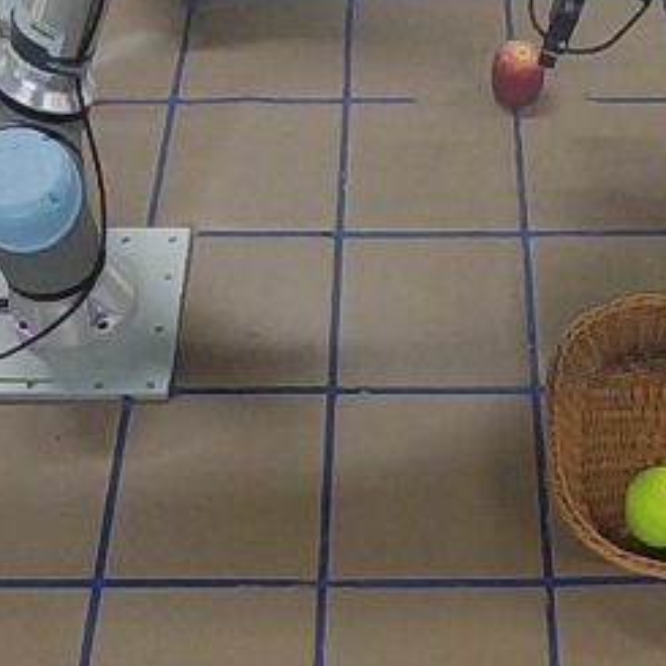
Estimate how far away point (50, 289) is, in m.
1.109
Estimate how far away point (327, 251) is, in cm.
128.4
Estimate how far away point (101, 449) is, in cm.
114.5
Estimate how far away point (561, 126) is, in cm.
141.6
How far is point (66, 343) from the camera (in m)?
1.178
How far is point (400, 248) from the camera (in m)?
1.290
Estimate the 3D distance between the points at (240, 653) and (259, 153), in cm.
70.1
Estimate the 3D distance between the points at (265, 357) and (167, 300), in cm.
14.6
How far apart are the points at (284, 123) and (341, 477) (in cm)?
56.6
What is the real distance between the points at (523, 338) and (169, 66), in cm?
68.6
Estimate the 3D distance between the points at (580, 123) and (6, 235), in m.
0.786
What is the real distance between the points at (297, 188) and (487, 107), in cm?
29.9
